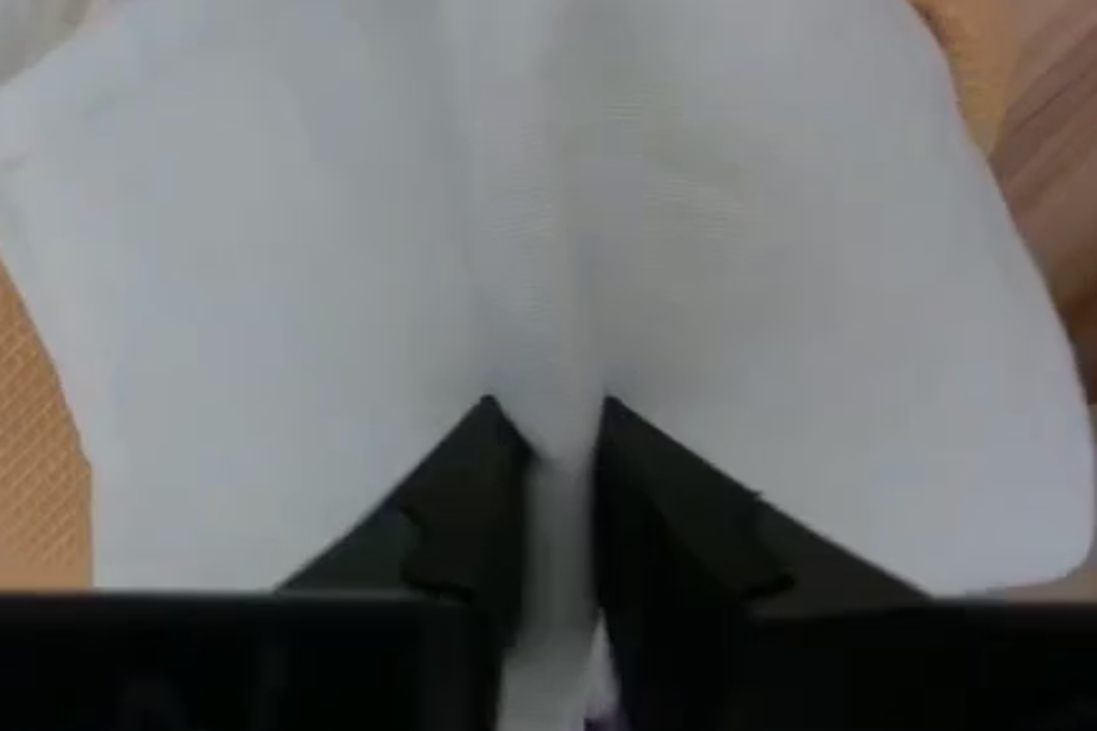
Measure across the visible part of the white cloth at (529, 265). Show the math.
Physical size ≈ 16.4 cm
Opposite edges: (79, 431), (957, 108)
Apparent size = √((957 - 79)² + (431 - 108)²) = 936 px
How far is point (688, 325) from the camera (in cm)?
12.6
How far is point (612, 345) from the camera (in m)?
0.12
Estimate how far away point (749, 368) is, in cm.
13.0
